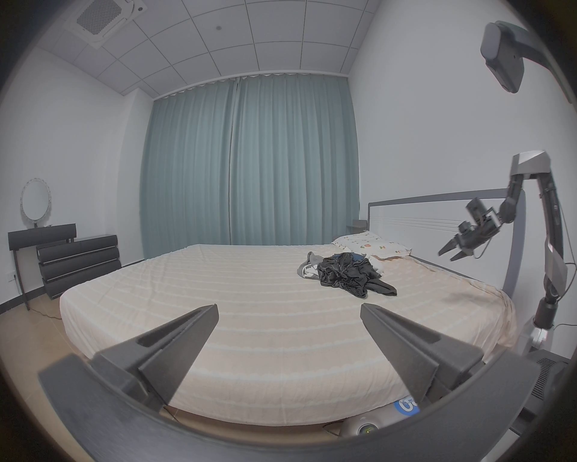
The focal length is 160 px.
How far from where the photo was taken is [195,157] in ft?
6.17

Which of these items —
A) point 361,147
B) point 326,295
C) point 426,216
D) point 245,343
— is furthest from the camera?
point 361,147

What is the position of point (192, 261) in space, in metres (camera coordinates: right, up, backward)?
(-0.703, -0.224, -1.031)

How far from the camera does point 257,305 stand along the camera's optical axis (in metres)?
0.53

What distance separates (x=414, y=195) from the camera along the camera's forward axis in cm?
94.1

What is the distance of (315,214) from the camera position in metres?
1.97

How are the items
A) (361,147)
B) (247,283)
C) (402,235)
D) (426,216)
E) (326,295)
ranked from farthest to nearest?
(361,147), (402,235), (426,216), (247,283), (326,295)

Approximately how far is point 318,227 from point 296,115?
5.119 ft

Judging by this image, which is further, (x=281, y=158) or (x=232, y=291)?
(x=281, y=158)

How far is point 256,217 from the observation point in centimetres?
196.9

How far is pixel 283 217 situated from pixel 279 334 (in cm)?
165.0

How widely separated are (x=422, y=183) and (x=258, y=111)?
2.12m

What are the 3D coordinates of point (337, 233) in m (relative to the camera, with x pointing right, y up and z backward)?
(0.652, -0.039, -2.001)

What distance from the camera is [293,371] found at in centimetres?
26.4

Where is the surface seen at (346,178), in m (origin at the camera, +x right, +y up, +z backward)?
(0.777, 0.687, -1.928)

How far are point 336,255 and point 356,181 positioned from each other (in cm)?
142.6

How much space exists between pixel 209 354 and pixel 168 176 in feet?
8.32

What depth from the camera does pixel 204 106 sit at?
179.7 cm

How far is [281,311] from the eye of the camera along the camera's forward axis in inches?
19.53

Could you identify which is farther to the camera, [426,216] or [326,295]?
[426,216]

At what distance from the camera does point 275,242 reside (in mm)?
1998

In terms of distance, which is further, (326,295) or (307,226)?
(307,226)

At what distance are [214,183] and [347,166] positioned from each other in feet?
5.84
